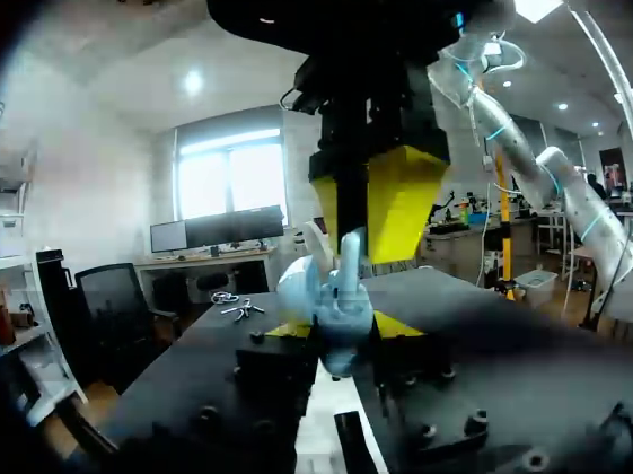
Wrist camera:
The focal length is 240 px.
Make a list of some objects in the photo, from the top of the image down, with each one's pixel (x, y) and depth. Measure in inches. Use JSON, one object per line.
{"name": "black computer monitor", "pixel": [261, 222], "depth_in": 93.1}
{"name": "black computer monitor", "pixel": [205, 230], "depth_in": 89.8}
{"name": "black computer monitor", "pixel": [173, 236], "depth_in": 87.4}
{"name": "white desk", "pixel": [144, 270], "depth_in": 81.5}
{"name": "black office chair", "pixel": [210, 283], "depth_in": 68.5}
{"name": "white storage box", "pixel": [538, 284], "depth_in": 47.6}
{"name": "small white tripod", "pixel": [244, 310], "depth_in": 20.6}

